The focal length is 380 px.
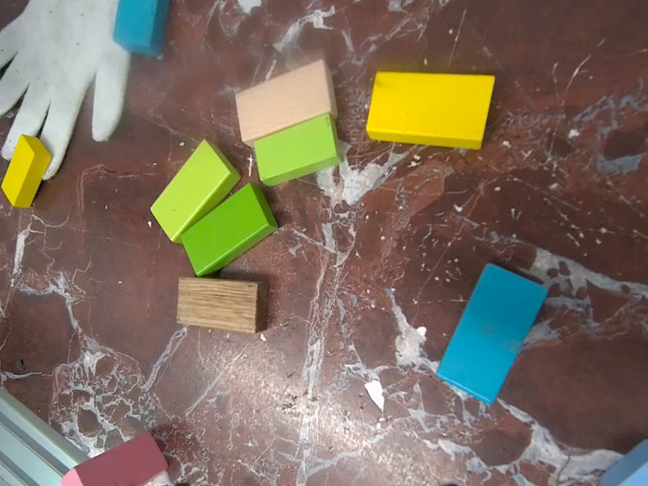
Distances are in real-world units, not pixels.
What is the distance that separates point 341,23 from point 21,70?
0.907 ft

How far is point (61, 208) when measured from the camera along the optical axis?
0.310 metres

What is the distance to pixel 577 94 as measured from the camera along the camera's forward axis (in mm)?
201

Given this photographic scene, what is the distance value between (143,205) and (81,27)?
0.468 feet

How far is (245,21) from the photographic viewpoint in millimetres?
267

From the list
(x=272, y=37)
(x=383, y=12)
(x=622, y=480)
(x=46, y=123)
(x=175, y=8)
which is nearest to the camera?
(x=622, y=480)

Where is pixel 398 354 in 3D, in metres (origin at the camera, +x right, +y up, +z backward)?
(0.042, -0.060, -0.217)

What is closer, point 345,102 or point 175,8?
point 345,102

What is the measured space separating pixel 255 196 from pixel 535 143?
0.155 m

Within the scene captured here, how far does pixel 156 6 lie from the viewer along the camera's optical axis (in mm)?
274

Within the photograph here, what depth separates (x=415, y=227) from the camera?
22.1 cm

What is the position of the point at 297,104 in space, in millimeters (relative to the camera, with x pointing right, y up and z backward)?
(-16, 75, -234)

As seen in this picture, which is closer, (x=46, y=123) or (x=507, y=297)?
(x=507, y=297)

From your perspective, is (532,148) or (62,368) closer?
(532,148)

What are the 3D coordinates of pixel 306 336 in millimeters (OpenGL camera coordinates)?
(-11, -55, -235)

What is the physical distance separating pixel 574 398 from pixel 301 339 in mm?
147

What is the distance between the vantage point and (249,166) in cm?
25.8

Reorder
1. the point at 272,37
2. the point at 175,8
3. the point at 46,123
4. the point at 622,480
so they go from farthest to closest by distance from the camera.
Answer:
the point at 46,123 > the point at 175,8 > the point at 272,37 > the point at 622,480

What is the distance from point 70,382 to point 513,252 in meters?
0.331

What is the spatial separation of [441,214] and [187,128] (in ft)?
0.596

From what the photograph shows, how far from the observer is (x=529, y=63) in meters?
0.209

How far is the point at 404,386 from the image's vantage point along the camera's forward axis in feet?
0.702

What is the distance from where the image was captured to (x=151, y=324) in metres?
0.274
